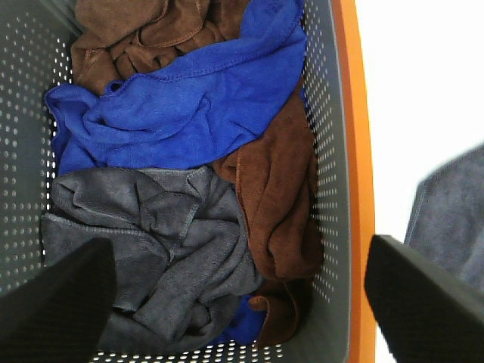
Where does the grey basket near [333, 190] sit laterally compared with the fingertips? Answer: For the grey basket near [333, 190]: 0.073m to the right.
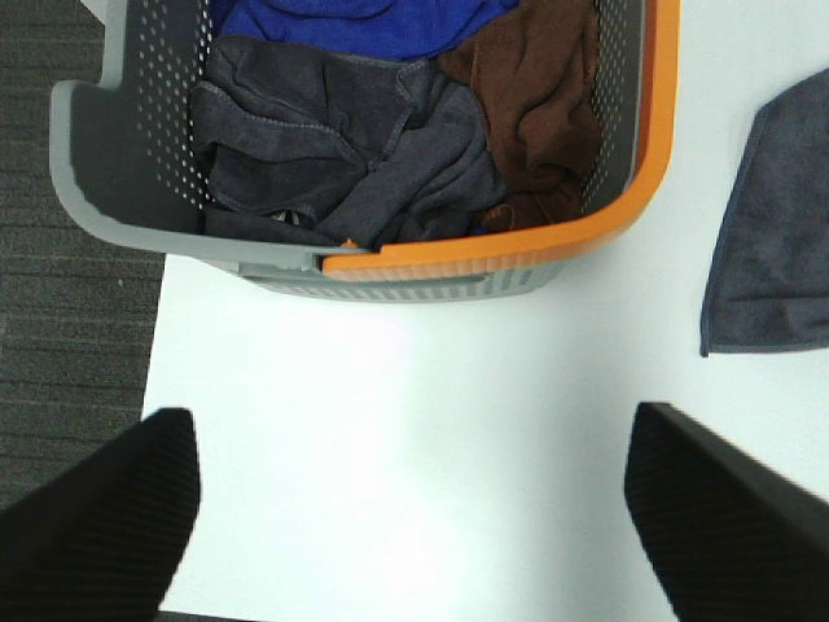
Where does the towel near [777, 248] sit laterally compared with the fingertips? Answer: For the towel near [777, 248]: 0.250m to the right.
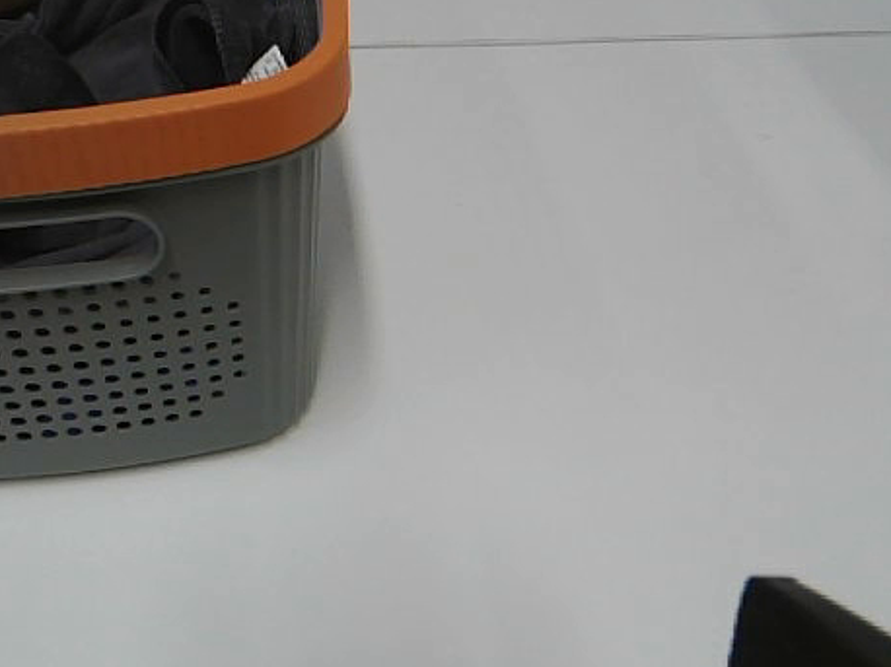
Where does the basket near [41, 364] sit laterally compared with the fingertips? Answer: For the basket near [41, 364]: 0.117m to the left.
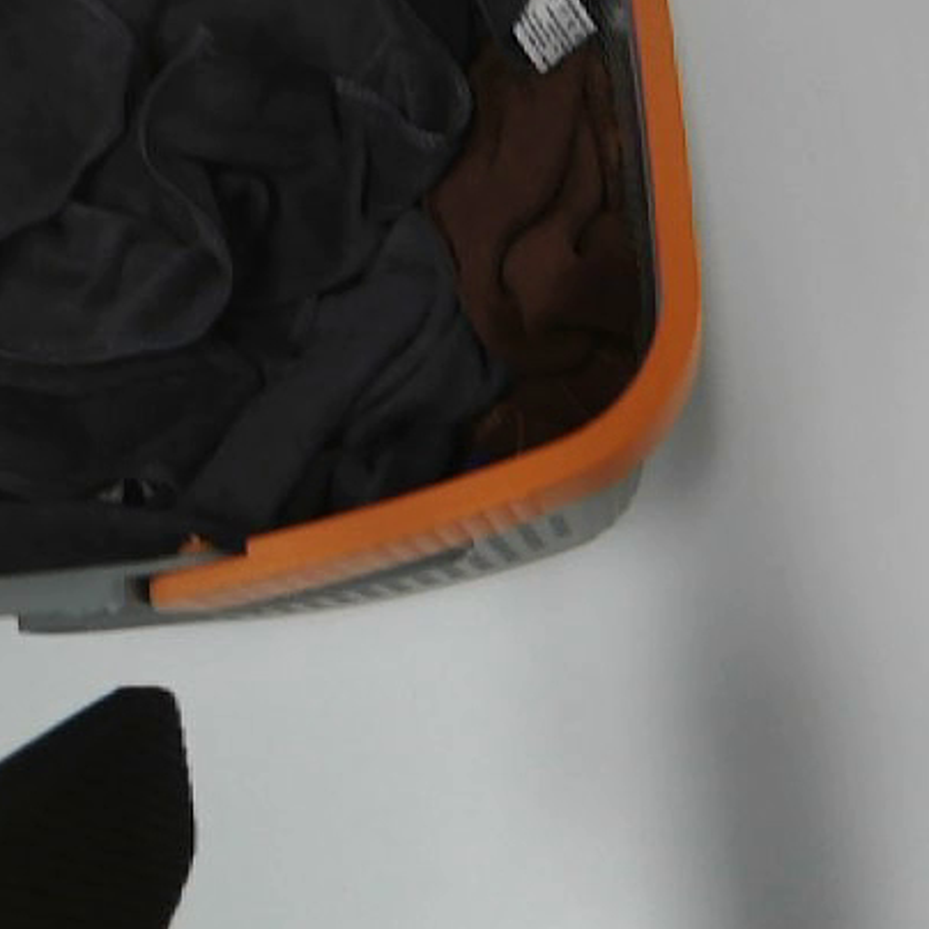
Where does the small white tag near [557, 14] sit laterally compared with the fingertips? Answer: For the small white tag near [557, 14]: 0.022m to the left.
